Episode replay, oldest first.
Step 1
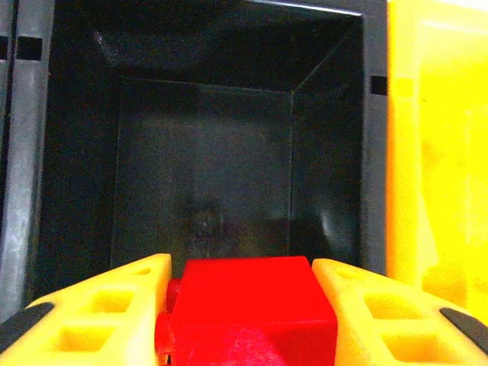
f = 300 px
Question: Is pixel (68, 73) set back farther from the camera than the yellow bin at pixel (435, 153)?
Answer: No

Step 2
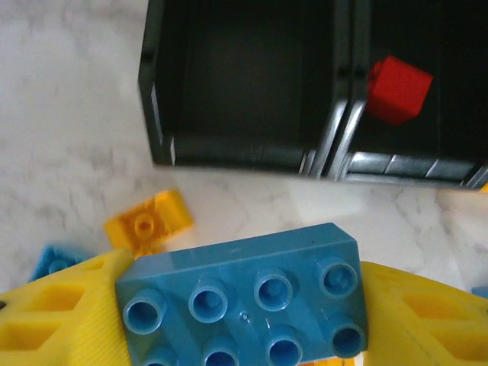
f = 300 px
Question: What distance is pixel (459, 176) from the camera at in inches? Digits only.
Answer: 8.5

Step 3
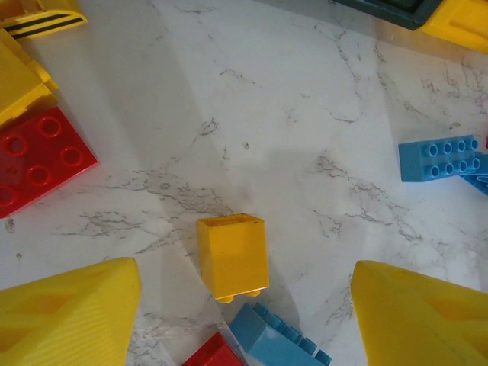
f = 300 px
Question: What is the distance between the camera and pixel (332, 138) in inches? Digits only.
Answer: 8.6

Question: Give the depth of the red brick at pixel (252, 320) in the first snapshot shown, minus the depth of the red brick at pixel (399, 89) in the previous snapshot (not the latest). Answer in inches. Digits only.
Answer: -6.1

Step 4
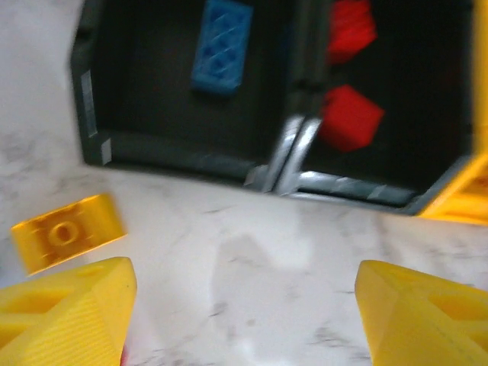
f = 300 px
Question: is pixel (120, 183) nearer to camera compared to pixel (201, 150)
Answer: No

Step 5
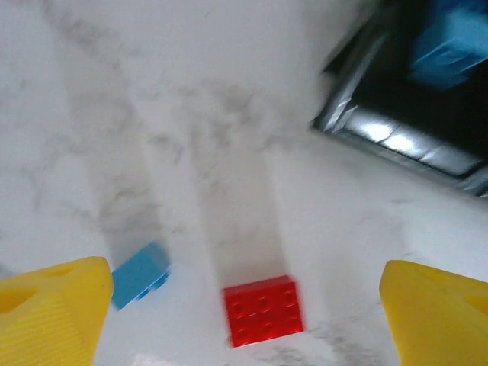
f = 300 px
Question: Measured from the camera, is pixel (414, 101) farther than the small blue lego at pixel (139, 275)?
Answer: Yes

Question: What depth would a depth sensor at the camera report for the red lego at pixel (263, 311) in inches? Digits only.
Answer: 7.1

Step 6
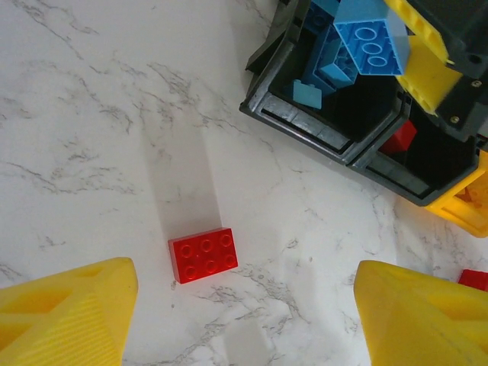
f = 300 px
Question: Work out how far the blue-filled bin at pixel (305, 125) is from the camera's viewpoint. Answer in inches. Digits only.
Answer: 10.3

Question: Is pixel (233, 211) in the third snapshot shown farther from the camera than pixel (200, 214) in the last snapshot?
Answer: No

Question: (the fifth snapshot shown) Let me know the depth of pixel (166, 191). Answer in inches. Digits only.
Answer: 7.9

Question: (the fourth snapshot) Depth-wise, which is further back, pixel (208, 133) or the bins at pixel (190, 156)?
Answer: pixel (208, 133)

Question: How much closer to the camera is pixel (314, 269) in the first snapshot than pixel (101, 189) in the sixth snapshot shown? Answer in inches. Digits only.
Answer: 5.1

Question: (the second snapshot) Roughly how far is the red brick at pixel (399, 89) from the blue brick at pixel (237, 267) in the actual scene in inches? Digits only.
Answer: 8.1

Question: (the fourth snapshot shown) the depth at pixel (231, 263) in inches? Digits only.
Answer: 8.8

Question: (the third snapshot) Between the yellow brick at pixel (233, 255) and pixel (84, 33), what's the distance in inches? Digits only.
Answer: 5.7

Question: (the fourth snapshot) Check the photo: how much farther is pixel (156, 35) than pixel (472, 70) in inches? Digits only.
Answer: 1.3

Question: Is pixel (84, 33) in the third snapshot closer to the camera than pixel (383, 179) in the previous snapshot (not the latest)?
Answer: Yes

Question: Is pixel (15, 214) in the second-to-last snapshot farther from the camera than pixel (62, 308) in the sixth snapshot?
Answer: Yes

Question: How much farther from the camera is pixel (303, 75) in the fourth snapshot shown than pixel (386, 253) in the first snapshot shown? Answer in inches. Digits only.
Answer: 2.6

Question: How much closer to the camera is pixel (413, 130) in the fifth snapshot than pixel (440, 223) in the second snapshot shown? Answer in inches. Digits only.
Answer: 2.7

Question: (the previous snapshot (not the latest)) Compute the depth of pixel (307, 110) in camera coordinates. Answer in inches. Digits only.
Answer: 8.6

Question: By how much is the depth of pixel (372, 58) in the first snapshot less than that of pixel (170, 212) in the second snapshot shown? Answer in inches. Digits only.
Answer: 4.4

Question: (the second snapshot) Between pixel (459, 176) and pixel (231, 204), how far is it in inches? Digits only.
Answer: 6.7

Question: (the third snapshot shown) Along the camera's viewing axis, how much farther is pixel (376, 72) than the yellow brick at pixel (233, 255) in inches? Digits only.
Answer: 2.9

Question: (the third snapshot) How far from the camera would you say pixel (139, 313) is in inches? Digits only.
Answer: 6.8

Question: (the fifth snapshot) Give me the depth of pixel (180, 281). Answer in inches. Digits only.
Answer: 7.8

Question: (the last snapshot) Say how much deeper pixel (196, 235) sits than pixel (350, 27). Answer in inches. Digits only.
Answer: 2.1

